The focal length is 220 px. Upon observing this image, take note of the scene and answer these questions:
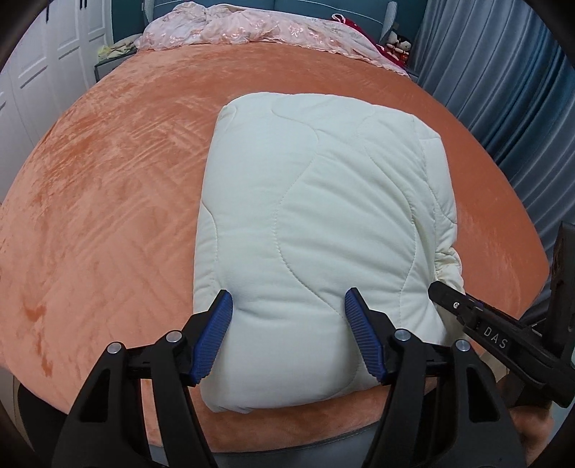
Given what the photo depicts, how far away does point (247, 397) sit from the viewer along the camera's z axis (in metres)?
0.105

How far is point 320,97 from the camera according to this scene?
191 mm

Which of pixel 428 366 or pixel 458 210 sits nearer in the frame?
pixel 428 366

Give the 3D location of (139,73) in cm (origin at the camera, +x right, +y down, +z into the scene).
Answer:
(-55.7, -60.4, 52.5)

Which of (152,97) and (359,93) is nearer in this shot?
(152,97)

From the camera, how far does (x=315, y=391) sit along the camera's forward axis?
0.108 meters

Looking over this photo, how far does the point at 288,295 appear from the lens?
0.120 meters

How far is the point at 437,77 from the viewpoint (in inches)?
44.35

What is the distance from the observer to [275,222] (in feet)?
0.444

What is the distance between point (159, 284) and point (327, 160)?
0.199m

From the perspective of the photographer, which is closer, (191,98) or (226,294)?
(226,294)

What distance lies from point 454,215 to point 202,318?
0.222 metres

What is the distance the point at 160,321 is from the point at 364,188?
21.6cm

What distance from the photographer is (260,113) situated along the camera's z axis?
0.604 feet

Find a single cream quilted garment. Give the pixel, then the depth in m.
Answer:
[308, 230], 0.134 m

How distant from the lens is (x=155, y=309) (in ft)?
0.600

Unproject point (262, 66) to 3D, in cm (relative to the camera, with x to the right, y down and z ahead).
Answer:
(-8.3, -55.9, 58.5)

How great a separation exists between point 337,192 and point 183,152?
275 mm
